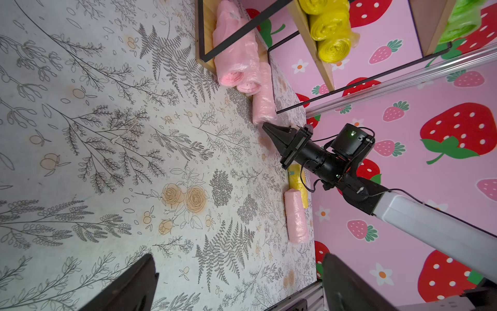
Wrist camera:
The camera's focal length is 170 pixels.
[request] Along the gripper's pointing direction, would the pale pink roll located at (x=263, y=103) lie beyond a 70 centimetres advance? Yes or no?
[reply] no
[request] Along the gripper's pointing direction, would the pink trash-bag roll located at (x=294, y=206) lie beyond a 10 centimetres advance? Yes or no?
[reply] yes
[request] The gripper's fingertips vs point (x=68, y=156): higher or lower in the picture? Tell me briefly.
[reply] The gripper's fingertips are lower in the picture.
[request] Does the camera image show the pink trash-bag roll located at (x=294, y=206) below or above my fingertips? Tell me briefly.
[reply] The pink trash-bag roll located at (x=294, y=206) appears above the fingertips in the camera image.
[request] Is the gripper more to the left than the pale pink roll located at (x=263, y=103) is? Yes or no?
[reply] yes
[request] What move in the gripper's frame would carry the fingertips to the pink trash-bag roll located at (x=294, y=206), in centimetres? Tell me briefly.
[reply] You'd move 14.6 centimetres right, 24.0 centimetres down and 32.1 centimetres forward.
